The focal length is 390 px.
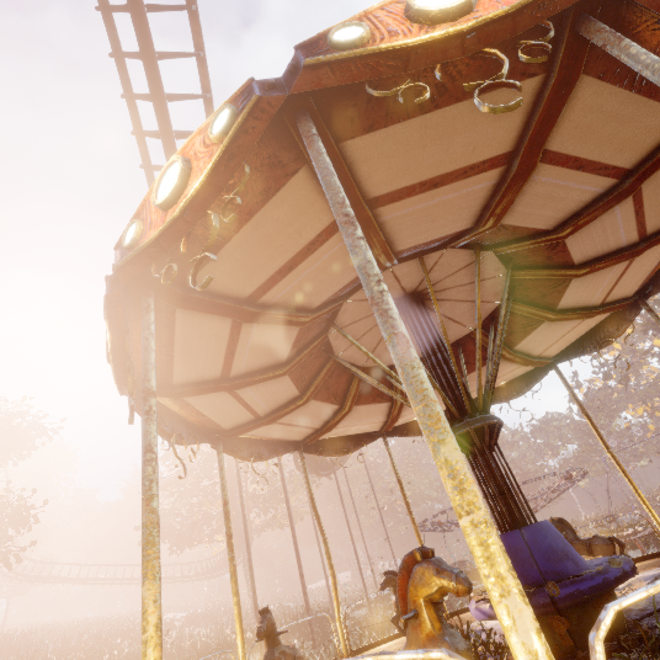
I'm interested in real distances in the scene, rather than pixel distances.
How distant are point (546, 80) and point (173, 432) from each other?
554cm

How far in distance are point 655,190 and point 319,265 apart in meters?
3.61

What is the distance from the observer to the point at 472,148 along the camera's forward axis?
3.06m

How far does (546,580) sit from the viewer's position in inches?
143

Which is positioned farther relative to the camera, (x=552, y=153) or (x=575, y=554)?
(x=575, y=554)

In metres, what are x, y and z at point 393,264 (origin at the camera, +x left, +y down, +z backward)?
(-0.73, -0.76, -4.56)

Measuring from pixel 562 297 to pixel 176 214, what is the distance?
5.28 meters

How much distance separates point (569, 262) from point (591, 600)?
3.63 meters

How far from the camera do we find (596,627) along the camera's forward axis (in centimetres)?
102

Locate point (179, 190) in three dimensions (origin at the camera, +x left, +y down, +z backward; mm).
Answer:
(1016, -937, -2655)

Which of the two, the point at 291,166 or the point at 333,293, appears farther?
the point at 333,293

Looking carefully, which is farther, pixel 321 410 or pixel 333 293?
pixel 321 410

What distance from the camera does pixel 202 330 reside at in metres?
4.03

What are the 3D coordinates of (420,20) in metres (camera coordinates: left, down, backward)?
(-0.52, -1.78, -2.26)

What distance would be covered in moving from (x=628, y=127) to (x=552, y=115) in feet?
3.05

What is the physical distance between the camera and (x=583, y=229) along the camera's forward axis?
4.36 m

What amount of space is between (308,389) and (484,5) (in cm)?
477

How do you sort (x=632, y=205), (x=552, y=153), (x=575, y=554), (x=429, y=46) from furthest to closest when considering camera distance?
(x=632, y=205) → (x=575, y=554) → (x=552, y=153) → (x=429, y=46)

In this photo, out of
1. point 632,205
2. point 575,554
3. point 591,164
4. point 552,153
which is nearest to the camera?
point 552,153

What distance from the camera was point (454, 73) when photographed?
2.64 m

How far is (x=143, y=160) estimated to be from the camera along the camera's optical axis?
38.5ft

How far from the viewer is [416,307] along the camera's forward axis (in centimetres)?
567

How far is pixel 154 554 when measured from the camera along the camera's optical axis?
2.26 m
